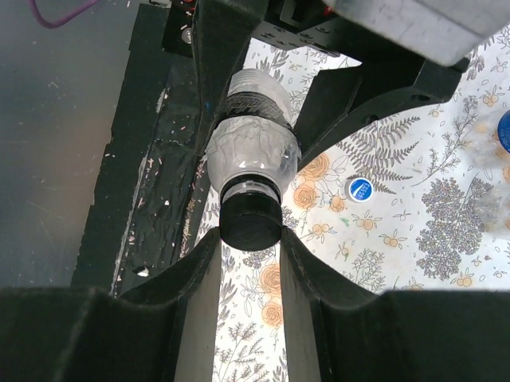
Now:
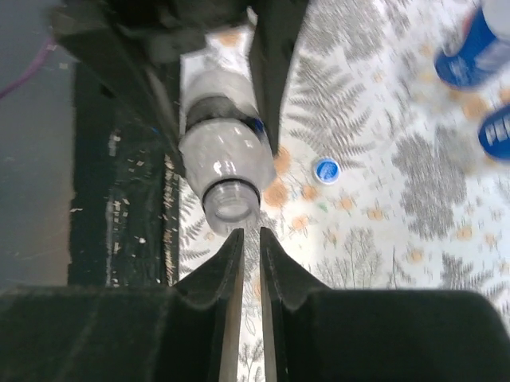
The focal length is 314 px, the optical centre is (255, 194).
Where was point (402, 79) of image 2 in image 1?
[457, 121]
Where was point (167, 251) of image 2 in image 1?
[187, 219]
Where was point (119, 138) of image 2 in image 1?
[166, 96]
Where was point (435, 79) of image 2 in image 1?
[489, 131]
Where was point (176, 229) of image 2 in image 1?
[201, 201]
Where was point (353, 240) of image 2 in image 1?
[363, 258]
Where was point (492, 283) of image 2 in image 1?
hidden
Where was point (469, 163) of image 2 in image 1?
[491, 220]
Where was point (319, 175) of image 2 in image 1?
[352, 190]
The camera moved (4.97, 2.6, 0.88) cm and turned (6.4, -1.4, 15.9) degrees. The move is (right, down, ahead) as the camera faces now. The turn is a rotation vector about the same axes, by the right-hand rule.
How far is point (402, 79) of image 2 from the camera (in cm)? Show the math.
Same point in image 1: (457, 121)
Lens distortion: small
With the camera's turn undone = (457, 121) rotated by (-6.4, 1.4, -15.9) degrees = (439, 104)
Shift in x = 439 - 402 = 37 px
Pixels from centre = 439 - 255 = 184 px
Depth = (focal length * move right - pixels from centre * move ahead) / shift = (314 * 4.97 - 184 * 0.88) / 37 = (1560.58 - 161.92) / 37 = 1398.66 / 37 = 37.8 cm
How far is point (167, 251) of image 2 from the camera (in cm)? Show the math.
Same point in image 1: (187, 219)
Lens distortion: small
With the camera's turn undone = (187, 219) rotated by (-6.4, 1.4, -15.9) degrees = (208, 271)
Shift in x = 208 - 167 = 41 px
Pixels from centre = 208 - 255 = -47 px
Depth = (focal length * move right - pixels from centre * move ahead) / shift = (314 * 4.97 - (-47) * 0.88) / 41 = (1560.58 - (-41.36)) / 41 = 1601.94 / 41 = 39.1 cm
